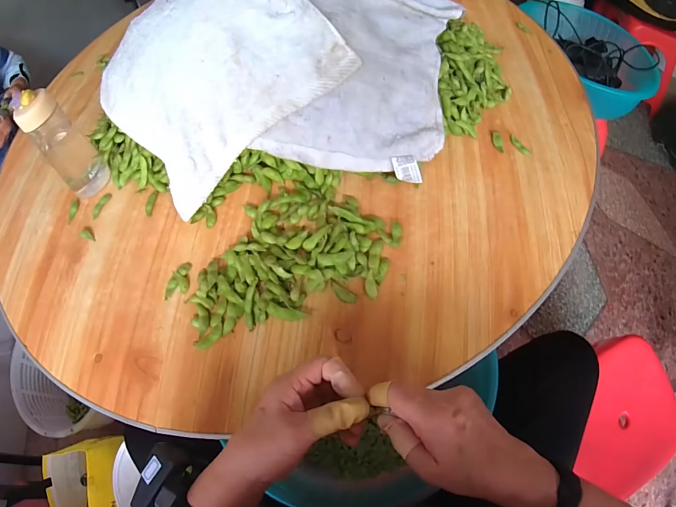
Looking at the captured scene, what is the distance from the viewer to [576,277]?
1169 millimetres

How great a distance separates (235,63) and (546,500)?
0.520 m

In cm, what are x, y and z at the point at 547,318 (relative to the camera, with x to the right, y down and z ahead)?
(65.7, 20.1, 112.7)

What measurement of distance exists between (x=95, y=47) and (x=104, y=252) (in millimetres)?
683

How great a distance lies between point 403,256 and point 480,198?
0.417 ft

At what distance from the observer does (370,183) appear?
0.493 meters

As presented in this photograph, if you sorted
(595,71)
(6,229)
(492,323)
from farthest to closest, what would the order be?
(595,71) > (6,229) > (492,323)

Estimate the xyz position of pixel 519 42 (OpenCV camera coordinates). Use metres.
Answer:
(0.343, -0.392, 0.621)

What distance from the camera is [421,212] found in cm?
46.7

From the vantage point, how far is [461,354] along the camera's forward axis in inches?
15.24

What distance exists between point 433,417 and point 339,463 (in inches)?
15.58

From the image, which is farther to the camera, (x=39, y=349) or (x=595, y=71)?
(x=595, y=71)

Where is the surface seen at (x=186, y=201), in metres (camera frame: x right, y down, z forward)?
(-0.188, -0.066, 0.475)

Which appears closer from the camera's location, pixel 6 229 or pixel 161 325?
pixel 161 325

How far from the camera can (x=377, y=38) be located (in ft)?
1.467

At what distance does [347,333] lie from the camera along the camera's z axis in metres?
0.409

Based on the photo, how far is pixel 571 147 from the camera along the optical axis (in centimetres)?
49.9

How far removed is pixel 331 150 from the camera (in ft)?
1.486

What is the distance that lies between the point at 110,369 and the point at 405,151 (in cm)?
43.8

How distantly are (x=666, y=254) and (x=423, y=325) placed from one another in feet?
4.680

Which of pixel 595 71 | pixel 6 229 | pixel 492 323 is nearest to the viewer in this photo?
pixel 492 323

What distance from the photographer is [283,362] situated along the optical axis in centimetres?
40.0
